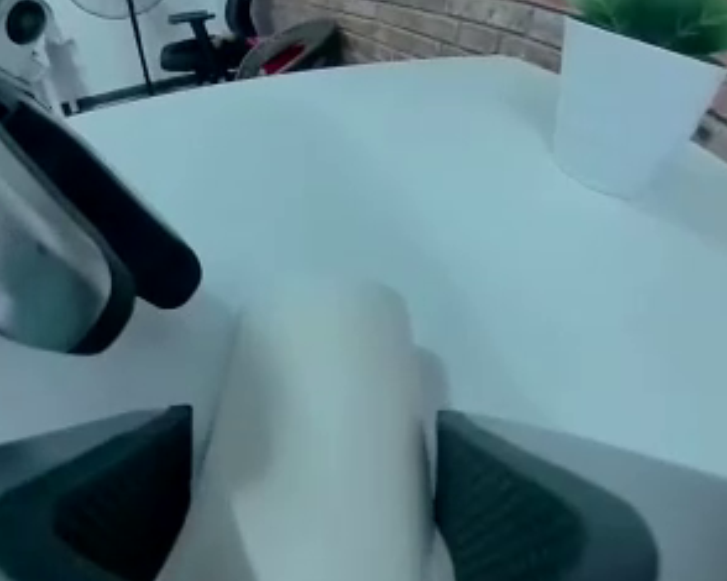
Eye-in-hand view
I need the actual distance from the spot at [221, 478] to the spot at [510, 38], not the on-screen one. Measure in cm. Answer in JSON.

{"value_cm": 79.6}

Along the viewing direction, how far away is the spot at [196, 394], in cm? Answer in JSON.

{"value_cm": 12.8}

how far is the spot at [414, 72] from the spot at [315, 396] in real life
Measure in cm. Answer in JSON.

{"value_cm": 41.9}

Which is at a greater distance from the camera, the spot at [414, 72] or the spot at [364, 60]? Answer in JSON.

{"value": "spot at [364, 60]"}

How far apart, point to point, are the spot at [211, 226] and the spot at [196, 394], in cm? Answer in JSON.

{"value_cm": 9.9}

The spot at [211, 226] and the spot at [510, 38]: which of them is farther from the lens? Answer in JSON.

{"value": "spot at [510, 38]"}

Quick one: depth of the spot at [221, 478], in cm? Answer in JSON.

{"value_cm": 7.9}

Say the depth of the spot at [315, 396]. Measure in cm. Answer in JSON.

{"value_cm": 8.9}

